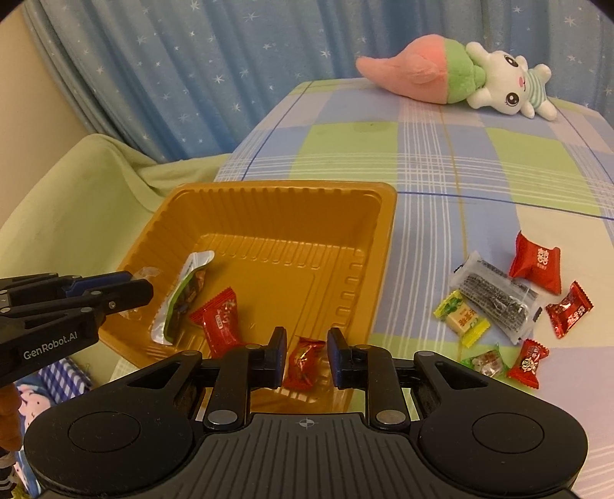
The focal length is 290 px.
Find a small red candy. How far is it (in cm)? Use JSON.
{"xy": [302, 364], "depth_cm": 21.3}
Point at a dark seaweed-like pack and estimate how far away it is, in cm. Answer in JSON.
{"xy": [495, 303], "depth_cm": 19.7}
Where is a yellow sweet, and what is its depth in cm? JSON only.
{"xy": [462, 318], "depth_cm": 20.6}
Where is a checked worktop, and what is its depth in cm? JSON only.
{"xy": [441, 161], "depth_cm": 33.2}
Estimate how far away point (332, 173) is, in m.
0.368
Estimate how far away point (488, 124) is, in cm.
36.1
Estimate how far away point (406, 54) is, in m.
0.370
